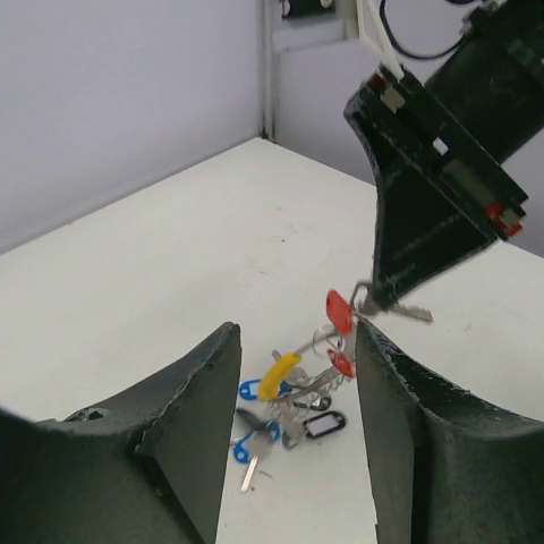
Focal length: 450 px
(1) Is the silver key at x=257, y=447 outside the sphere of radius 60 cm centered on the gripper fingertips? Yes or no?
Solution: No
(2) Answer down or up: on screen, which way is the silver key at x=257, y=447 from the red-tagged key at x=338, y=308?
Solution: Down
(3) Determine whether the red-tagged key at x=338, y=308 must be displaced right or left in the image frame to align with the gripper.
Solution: Left
